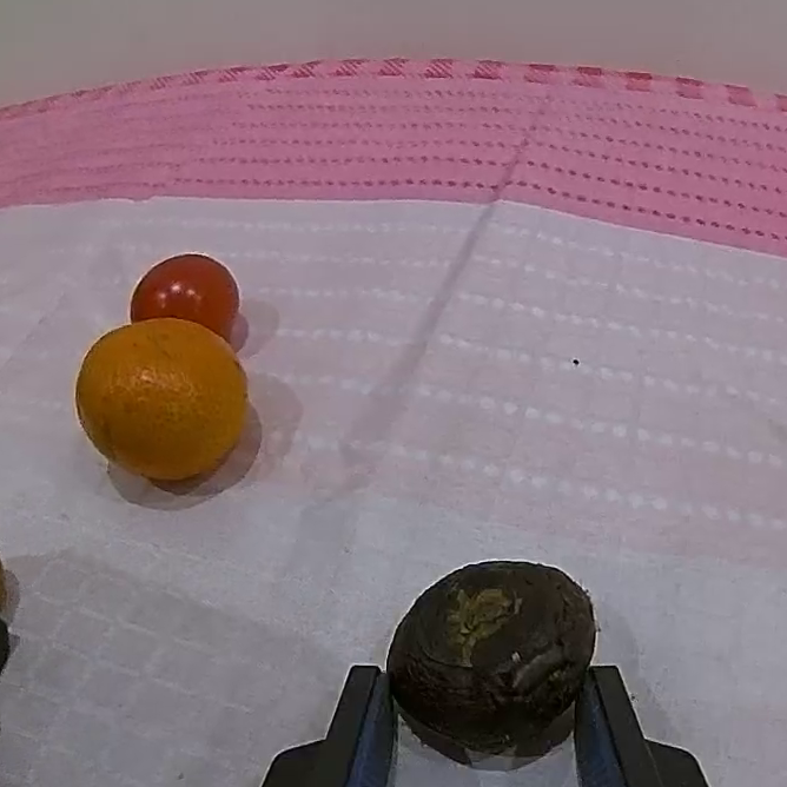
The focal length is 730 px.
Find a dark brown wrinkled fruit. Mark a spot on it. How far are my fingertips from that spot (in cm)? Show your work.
Where the fingertips would meet: pixel (488, 703), depth ≈ 12.9 cm
Dark brown wrinkled fruit: pixel (494, 663), depth ≈ 10.9 cm
Forward = object depth − fingertip depth = 10.9 − 12.9 = -2.0 cm
Right of the fingertips ≈ 0.1 cm
Down from the fingertips ≈ -1.2 cm
Straight-line distance = √(forward² + right² + down²) = √((-2.0)² + 0.1² + (-1.2)²) = 2.3 cm
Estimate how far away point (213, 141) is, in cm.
29.2
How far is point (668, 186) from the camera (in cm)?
25.0
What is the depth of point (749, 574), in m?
0.145
